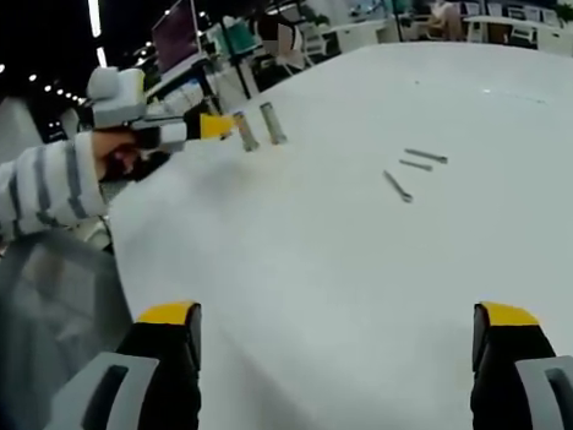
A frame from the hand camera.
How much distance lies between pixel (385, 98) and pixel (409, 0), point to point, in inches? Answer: 207 inches
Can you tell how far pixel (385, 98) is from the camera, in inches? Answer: 16 inches
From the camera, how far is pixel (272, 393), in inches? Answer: 5 inches
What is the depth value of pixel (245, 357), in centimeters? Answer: 16 centimeters
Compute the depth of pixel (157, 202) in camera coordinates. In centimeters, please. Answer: 41 centimeters
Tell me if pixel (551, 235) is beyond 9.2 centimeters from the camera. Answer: Yes
